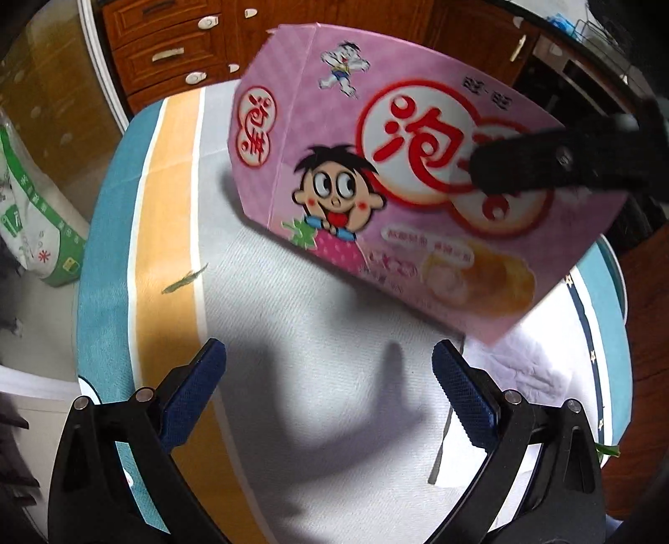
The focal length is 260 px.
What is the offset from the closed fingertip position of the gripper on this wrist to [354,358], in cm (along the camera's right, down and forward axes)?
(1.5, 1.2, 0.5)

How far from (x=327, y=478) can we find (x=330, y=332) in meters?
0.085

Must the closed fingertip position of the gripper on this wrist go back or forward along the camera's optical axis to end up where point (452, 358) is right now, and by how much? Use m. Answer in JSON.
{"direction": "back", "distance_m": 0.037}

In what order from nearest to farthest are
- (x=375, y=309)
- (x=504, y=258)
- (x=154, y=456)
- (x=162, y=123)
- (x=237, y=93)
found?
(x=154, y=456)
(x=504, y=258)
(x=237, y=93)
(x=375, y=309)
(x=162, y=123)

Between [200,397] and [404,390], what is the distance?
0.106 meters

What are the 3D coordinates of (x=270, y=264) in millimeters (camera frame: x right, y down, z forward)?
(-34, -5, 153)

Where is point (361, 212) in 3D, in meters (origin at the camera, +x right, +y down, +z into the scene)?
(0.015, -0.026, 0.109)

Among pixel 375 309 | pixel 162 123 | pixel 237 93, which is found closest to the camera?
pixel 237 93

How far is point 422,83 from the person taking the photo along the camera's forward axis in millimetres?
65

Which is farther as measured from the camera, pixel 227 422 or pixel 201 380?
pixel 227 422

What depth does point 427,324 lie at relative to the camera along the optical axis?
14.7 centimetres

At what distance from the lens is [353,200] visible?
0.353ft

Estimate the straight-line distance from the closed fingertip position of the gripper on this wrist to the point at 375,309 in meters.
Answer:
0.036

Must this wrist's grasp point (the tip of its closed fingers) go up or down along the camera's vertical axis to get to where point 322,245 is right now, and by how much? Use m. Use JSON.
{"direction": "up", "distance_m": 0.049}

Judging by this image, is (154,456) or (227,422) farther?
(227,422)

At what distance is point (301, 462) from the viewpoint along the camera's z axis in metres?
0.109

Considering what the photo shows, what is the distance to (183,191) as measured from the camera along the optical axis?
0.557ft

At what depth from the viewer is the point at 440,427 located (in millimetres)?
121

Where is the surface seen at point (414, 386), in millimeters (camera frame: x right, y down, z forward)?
(50, 65, 131)

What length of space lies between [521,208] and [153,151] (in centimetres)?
28.1

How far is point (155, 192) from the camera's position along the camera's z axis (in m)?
0.168

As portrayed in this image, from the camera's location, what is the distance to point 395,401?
12.7cm

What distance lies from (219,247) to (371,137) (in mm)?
114

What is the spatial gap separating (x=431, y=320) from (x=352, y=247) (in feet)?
0.236

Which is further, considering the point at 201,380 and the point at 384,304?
the point at 384,304

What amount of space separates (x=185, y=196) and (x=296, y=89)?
12.4cm

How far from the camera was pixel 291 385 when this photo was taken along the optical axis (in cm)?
12.6
